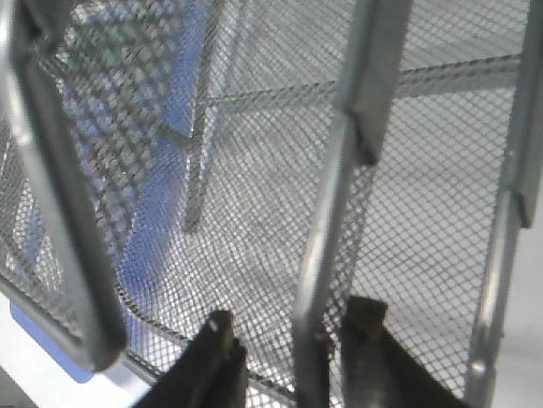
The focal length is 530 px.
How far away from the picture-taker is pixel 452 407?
0.075 m

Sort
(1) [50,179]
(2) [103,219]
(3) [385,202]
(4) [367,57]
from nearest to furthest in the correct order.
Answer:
(1) [50,179] < (4) [367,57] < (2) [103,219] < (3) [385,202]

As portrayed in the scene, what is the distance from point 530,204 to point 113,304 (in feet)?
0.340

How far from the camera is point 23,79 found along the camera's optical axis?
0.061 metres

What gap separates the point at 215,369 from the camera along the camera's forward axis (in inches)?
3.48

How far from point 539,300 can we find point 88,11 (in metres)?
0.179

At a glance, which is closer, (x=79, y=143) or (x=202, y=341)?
(x=202, y=341)

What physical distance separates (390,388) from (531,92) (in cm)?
9.0

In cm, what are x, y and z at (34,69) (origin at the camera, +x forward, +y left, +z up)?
(6.1, 2.7, 1.5)

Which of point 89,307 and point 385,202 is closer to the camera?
point 89,307

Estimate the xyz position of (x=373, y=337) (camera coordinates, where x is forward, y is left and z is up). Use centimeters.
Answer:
(9.5, -1.8, -2.4)

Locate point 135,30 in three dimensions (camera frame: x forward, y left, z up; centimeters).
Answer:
(18.3, 4.7, 5.9)

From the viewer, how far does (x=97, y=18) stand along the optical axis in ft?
0.506

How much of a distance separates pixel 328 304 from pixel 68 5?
62mm

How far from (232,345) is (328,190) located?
3.5cm

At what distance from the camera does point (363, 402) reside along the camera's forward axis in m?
0.090

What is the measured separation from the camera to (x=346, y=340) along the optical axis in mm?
99

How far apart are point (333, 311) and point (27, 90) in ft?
0.208

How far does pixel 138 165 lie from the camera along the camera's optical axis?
0.178m

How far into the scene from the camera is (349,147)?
0.308 feet

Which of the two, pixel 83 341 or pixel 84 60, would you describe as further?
pixel 84 60

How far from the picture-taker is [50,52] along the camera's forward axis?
6.2 centimetres

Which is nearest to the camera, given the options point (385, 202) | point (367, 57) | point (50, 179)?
point (50, 179)
